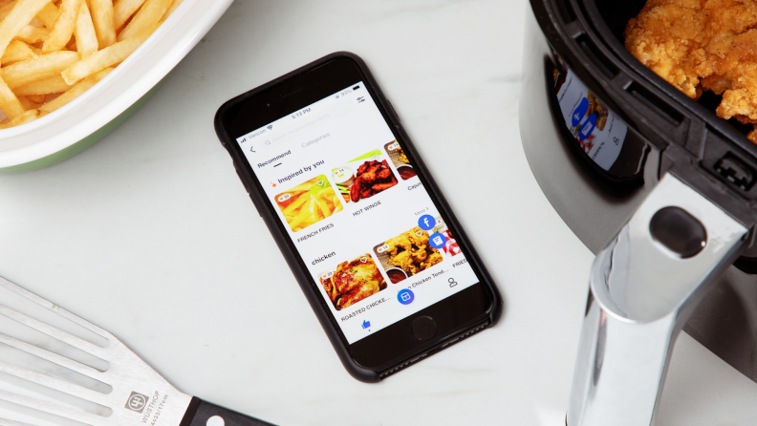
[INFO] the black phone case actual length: 0.139 meters.
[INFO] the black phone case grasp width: 0.073 meters.
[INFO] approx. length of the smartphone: 0.143 meters.
